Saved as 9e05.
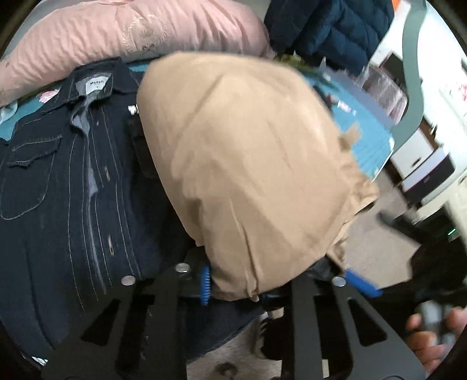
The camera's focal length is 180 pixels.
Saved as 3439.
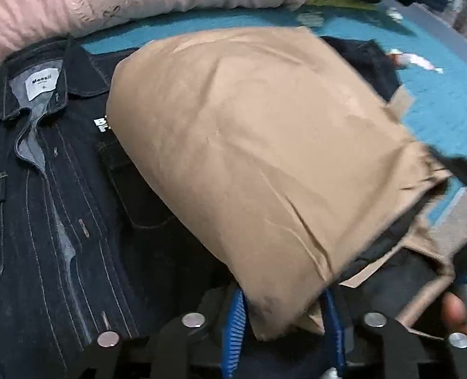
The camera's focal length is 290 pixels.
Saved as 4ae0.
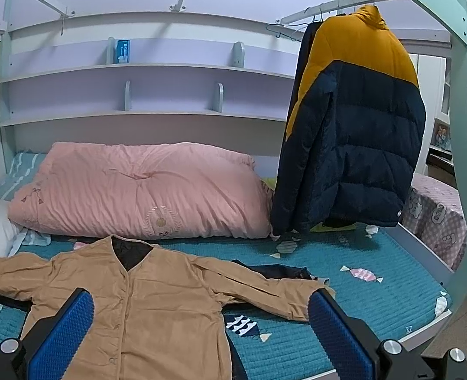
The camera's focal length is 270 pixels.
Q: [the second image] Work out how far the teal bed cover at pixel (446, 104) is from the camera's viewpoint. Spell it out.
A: four hundred ninety millimetres
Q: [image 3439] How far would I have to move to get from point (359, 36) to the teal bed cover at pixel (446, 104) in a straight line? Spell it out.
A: two hundred eighty-two millimetres
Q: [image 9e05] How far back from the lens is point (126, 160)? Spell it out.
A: one hundred ninety millimetres
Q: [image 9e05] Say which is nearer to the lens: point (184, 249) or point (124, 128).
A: point (184, 249)
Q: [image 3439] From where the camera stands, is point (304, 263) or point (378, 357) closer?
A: point (378, 357)
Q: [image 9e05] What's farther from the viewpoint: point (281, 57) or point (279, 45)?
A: point (281, 57)
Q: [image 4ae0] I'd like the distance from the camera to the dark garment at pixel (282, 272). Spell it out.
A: eight hundred nine millimetres
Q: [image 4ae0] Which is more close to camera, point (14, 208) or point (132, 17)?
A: point (14, 208)
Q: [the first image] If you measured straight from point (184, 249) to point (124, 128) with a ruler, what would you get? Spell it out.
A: one hundred ninety-five millimetres
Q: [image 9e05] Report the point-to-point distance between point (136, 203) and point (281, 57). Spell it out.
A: eight hundred twenty-one millimetres
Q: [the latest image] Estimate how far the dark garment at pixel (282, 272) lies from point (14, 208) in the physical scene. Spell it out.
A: nine hundred sixty-six millimetres
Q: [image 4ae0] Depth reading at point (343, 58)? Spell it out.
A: six hundred eighty-six millimetres
